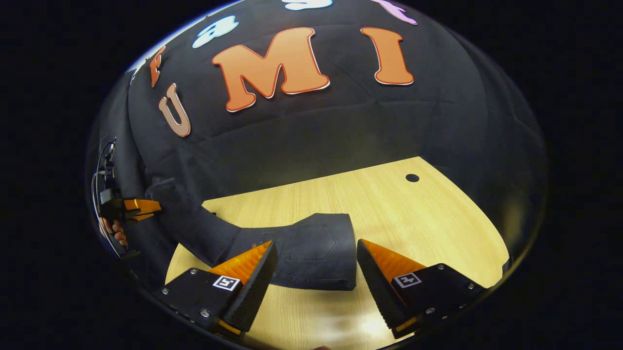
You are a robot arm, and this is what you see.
Let me know the depth of the point at <378, 226>. Answer in centimetres.
About 39 cm from the camera.

Let me know the depth of the wooden table seen at <389, 214>. Answer in centimetres.
About 42 cm from the camera.

Let me know the depth of the point at <215, 101>. Answer in centimetres.
About 43 cm from the camera.

Let me know the depth of the point at <287, 216>. Answer in centimetres.
About 52 cm from the camera.

Let me know the depth of the point at <330, 108>. Answer in centimetres.
About 47 cm from the camera.

